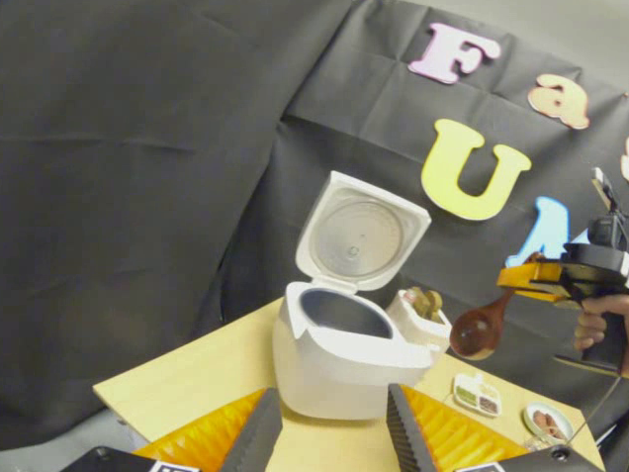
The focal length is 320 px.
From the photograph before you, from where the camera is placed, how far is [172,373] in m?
0.469

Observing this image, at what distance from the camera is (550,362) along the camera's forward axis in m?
0.837

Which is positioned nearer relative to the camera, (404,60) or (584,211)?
(584,211)

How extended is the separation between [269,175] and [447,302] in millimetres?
815

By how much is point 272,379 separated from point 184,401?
7.71 inches

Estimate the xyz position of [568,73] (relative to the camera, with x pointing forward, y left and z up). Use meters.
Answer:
(0.768, -0.969, 0.763)

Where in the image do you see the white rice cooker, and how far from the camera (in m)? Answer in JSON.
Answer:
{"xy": [335, 365], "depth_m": 0.418}

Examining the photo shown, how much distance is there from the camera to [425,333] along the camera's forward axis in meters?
0.687

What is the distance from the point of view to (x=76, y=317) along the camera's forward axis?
632mm

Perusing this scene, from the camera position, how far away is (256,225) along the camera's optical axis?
3.797 ft

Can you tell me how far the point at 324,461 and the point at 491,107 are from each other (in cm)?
124.0

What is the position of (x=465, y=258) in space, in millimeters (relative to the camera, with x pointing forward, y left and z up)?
(966, -503, -81)

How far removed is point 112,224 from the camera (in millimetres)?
672

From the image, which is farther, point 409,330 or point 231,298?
point 231,298

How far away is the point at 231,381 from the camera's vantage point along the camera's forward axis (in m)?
0.515

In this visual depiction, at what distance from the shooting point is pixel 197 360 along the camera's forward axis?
1.735 ft

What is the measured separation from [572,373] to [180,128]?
1626mm

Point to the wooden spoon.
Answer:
(478, 330)

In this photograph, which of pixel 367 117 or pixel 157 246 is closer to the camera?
pixel 157 246
